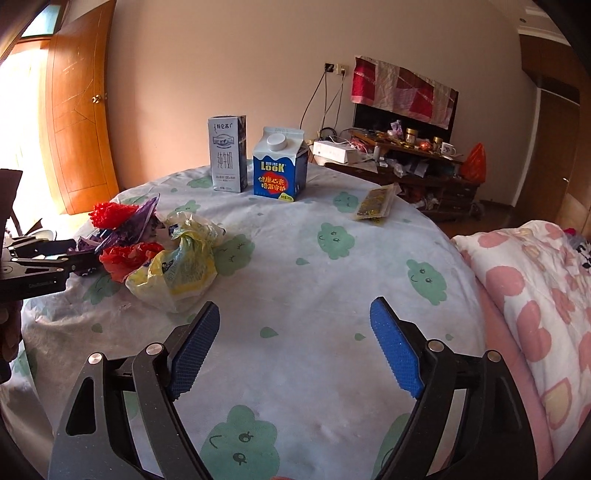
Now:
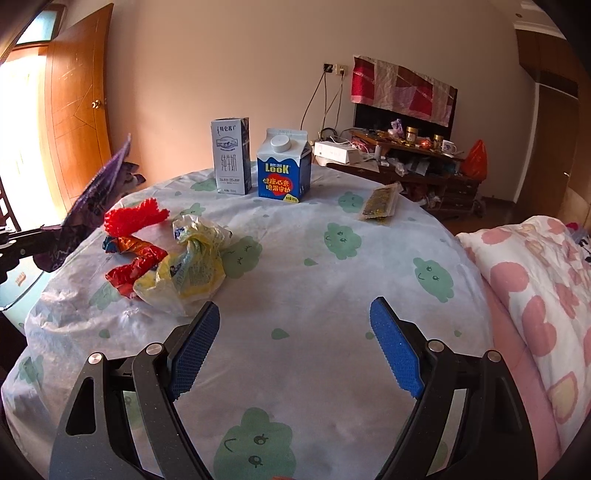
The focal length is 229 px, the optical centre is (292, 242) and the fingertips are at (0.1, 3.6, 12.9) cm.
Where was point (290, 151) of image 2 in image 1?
[286, 150]
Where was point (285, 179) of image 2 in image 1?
[280, 177]
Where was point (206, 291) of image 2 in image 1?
[197, 288]
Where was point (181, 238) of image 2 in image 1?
[174, 235]
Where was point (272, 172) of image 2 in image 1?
[267, 171]
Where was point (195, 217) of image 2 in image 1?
[189, 214]
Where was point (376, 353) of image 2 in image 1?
[364, 355]
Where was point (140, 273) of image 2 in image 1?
[132, 269]
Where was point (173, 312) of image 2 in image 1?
[164, 308]
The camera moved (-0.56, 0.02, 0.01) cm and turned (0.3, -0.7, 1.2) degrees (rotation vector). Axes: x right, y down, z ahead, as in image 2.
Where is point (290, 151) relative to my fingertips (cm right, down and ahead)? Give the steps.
Same point in image 1: (286, 150)
Lens distortion: small
Corrected for the turn = (286, 150) rotated by (-0.3, 0.7, -1.2) degrees = (287, 152)
Shift in x = 287 - 290 = -3 px, too small to triangulate
Estimated depth ~ 32.4 cm
Right of the camera ~ -0.2 cm
Down from the camera ~ -13.6 cm
Offset = (right, down, depth) - fingertips = (-0.2, -13.6, 32.4) - (0.1, 3.6, 12.9) = (-0.3, -17.2, 19.5) cm
Between the fingers? no
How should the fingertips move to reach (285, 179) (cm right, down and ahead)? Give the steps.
Same point in image 1: (280, 177)
Lens distortion: small
Corrected for the turn = (280, 177) rotated by (-0.3, 0.7, -1.2) degrees = (281, 179)
Shift in x = 281 - 285 = -4 px, too small to triangulate
Estimated depth ~ 34.9 cm
Right of the camera ~ -1.1 cm
Down from the camera ~ -9.9 cm
Offset = (right, down, depth) - fingertips = (-1.1, -9.9, 34.9) - (0.1, 3.6, 12.9) = (-1.2, -13.5, 22.0) cm
Between the fingers? no
